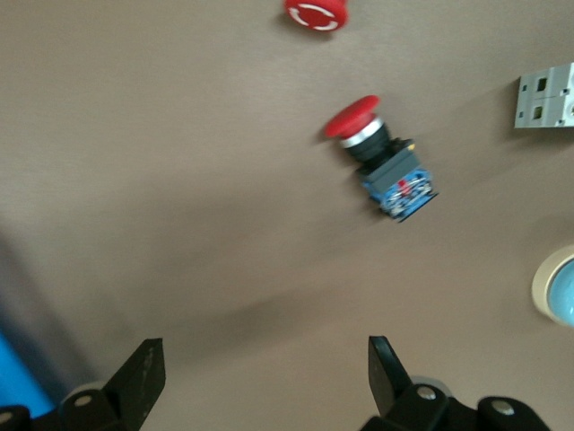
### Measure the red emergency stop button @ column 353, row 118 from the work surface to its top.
around 2.9 centimeters

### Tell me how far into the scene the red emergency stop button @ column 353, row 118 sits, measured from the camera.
around 20.8 centimeters

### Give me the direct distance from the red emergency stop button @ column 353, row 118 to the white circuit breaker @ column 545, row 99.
around 12.4 centimeters

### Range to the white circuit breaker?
around 21.7 centimeters

